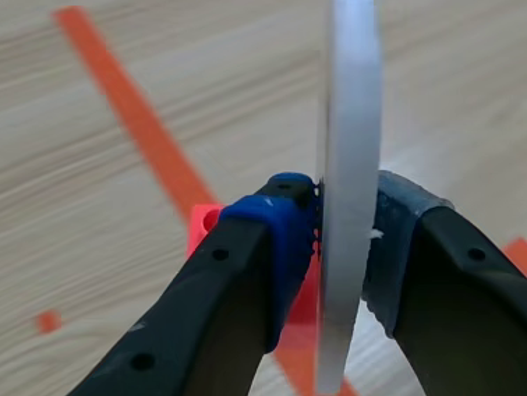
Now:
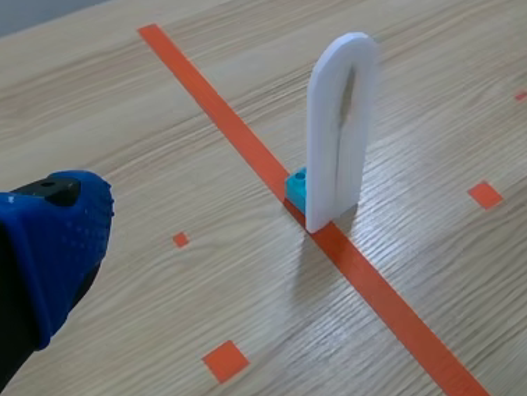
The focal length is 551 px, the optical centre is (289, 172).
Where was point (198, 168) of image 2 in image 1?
[98, 205]
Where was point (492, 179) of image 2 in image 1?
out of view
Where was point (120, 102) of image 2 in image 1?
[8, 107]
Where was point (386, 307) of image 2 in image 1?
out of view
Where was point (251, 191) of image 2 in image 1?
[170, 245]
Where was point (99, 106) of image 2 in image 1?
out of view
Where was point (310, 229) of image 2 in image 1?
hidden
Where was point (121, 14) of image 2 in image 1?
out of view
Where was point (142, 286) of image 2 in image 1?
out of view
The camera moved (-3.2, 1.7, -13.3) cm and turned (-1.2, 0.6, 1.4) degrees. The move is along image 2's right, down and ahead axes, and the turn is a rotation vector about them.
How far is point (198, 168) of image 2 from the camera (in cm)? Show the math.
In image 1: (98, 205)
Lens distortion: small
Corrected for the turn = (98, 205) rotated by (1.2, -0.6, -1.4) degrees = (92, 198)
Parallax in x = 92 - 198 = -106 px
Pixels from centre = 92 - 289 = -197 px
Depth = (focal length × move right - pixels from centre × move ahead) / parallax = (551 × (-3.2) - (-197) × (-13.3)) / (-106) = (-1763.2 - 2620.1) / (-106) = -4383.3 / (-106) = 41.4 cm
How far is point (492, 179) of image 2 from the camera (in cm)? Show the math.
In image 1: out of view, so can't triangulate
Estimated depth ≈ 40.5 cm
